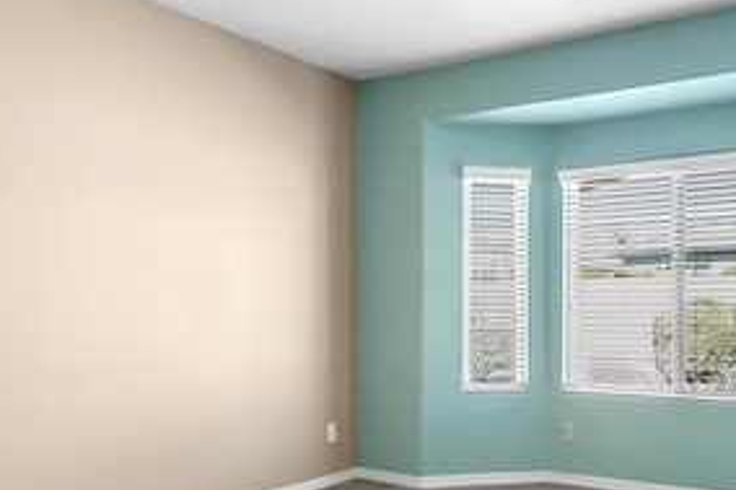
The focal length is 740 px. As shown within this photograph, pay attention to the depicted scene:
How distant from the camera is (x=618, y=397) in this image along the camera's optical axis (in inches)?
187

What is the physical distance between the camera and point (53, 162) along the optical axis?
3.86 meters

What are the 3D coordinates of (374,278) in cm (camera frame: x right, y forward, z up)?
(7, 537, -26)

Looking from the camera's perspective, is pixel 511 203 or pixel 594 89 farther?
pixel 511 203

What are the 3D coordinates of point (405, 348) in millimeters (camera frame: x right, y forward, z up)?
(283, 5125, -739)

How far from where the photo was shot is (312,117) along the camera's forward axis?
527 cm

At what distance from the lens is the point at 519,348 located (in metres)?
5.14

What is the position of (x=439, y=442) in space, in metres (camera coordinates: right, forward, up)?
(0.51, 4.98, -1.38)

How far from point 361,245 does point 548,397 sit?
1.76 metres

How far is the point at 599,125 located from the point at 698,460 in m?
2.35

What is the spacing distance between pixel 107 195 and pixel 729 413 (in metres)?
3.81

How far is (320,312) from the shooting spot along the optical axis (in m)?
5.20

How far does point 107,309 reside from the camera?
4021 mm

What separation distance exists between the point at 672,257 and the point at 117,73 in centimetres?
346

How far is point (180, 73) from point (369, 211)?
63.7 inches

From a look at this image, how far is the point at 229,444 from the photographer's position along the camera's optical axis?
4.52m

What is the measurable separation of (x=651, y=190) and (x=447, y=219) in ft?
4.62

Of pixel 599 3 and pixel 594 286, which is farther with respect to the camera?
pixel 594 286

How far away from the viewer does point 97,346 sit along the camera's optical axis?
3958 mm

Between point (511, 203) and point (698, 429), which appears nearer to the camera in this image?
point (698, 429)

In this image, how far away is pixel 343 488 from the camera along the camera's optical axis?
4966 mm
